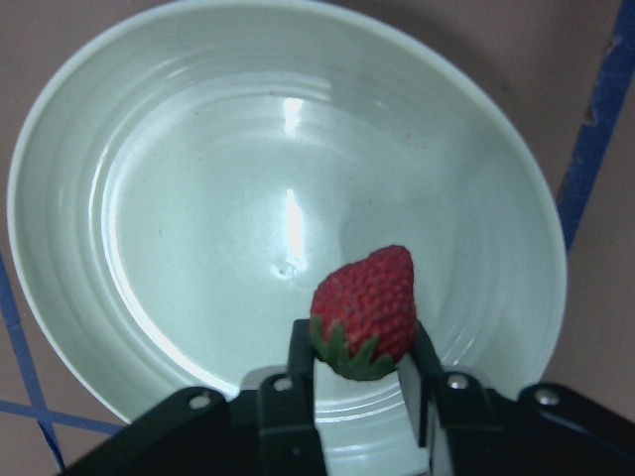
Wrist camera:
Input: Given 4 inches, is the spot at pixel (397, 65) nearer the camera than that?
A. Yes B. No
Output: B.
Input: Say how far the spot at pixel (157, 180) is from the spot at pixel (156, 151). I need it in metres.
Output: 0.012 metres
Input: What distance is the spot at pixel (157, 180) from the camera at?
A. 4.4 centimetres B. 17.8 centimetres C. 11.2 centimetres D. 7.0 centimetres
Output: B.
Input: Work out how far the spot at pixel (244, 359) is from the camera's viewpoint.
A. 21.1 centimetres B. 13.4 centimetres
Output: A.
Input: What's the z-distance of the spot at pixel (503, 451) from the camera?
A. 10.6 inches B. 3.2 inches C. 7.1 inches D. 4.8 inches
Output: B.
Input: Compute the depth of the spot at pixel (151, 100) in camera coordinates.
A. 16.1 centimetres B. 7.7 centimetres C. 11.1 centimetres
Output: A.
